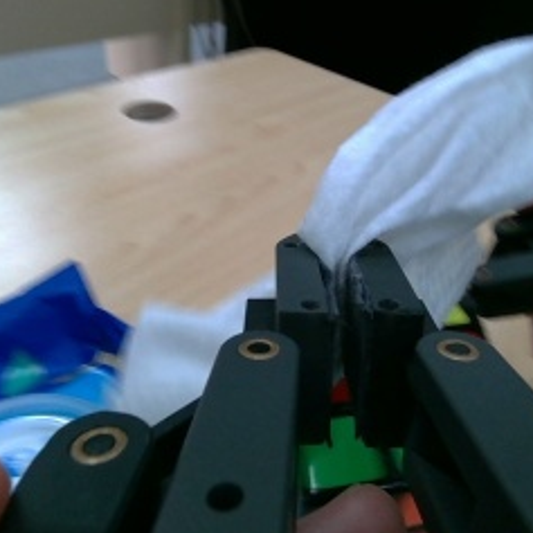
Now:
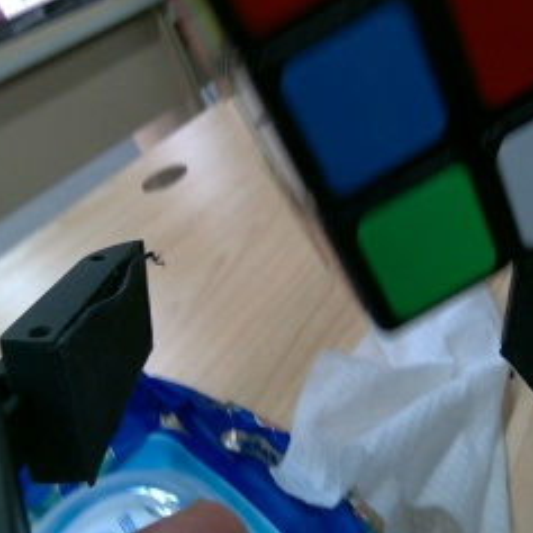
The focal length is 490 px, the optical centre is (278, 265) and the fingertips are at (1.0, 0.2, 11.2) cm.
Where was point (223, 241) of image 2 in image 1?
[195, 201]
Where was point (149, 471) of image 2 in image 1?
[78, 402]
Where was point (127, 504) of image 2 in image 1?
[49, 428]
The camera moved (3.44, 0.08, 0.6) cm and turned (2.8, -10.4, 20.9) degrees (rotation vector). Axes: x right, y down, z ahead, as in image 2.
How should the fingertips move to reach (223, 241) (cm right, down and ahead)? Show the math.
Match in image 1: (195, 201)
Lens distortion: small
With the camera's turn undone = (195, 201) rotated by (-2.8, 10.4, -20.9) degrees = (270, 243)
Disparity in x = 270 - 223 = 47 px
Pixels from centre = 270 - 278 = -8 px
Depth = (focal length * move right - pixels from centre * move ahead) / disparity = (490 * 3.44 - (-8) * 0.6) / 47 = (1685.6 - (-4.8)) / 47 = 1690.4 / 47 = 36.0 cm
Right of the camera = (x - centre x) * depth / focal length = (223 - 278) * 36.0 / 490 = -4.0 cm
Down from the camera = (y - centre y) * depth / focal length = (241 - 265) * 36.0 / 490 = -1.8 cm
From the fingertips = (right, down, depth) - fingertips = (-4.0, -1.8, 36.0) - (1.0, 0.2, 11.2) = (-5.0, -2.0, 24.8) cm
Between the fingers? no
